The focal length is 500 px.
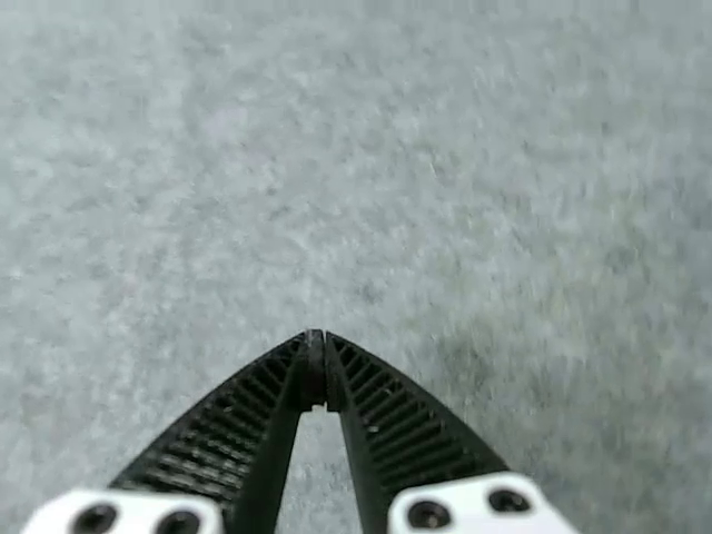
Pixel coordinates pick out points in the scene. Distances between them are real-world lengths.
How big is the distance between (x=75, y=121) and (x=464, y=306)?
0.238 meters

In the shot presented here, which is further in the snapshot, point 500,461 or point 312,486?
point 312,486

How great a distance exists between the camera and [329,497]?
170mm

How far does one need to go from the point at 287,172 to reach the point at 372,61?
8.0 centimetres

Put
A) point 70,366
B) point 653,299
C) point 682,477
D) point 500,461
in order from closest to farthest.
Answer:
point 500,461 < point 682,477 < point 653,299 < point 70,366

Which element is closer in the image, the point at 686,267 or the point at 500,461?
the point at 500,461

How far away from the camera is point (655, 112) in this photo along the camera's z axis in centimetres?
22.0

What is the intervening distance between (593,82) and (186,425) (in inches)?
9.10

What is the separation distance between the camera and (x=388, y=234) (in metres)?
0.215

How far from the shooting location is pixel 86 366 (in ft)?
0.694

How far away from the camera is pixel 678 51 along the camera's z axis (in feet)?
0.770

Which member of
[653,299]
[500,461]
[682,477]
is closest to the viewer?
[500,461]

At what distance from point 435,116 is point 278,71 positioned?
0.093 m

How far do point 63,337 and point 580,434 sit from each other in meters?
0.207

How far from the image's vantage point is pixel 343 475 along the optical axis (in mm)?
173

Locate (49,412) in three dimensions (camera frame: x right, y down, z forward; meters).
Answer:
(-0.119, 0.061, 0.205)

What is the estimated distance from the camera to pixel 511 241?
0.667 feet

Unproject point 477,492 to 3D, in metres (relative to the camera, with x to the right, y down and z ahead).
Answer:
(0.020, 0.034, 0.075)

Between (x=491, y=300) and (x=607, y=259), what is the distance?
0.153ft

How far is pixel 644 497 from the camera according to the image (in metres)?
0.153

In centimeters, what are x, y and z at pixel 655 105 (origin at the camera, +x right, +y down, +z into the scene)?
(13.7, -6.8, 22.2)

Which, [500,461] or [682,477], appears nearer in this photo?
[500,461]

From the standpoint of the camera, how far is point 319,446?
0.179 meters
